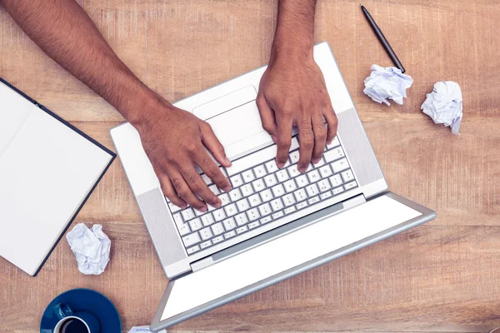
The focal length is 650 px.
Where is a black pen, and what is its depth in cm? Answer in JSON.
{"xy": [382, 40], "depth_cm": 105.8}
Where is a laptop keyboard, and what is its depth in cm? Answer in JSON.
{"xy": [263, 196], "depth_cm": 99.7}
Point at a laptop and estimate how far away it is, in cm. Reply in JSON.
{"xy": [263, 202], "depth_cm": 99.8}
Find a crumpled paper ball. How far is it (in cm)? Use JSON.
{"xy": [445, 105], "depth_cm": 103.9}
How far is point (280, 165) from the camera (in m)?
0.997
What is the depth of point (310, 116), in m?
1.013
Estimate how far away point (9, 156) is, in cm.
103.8
